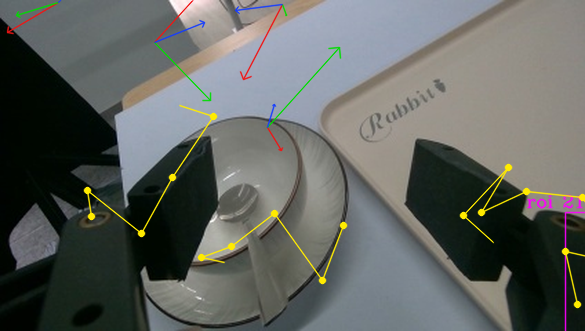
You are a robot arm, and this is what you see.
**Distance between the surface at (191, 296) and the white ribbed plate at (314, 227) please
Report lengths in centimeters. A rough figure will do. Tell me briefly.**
It comes to 10 centimetres.

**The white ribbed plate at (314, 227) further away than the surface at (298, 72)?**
No.

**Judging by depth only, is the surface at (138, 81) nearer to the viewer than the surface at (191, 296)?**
No.

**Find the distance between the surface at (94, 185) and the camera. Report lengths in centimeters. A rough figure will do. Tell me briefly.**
Roughly 147 centimetres from the viewpoint.

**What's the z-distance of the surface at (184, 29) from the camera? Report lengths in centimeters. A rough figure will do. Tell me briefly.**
Maybe 162 centimetres.

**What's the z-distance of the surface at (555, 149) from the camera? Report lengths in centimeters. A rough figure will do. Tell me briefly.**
The surface at (555, 149) sits about 22 centimetres away.

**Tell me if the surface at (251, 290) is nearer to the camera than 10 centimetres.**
No.

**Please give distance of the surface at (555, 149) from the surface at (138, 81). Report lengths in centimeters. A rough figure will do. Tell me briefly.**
Estimated: 185 centimetres.

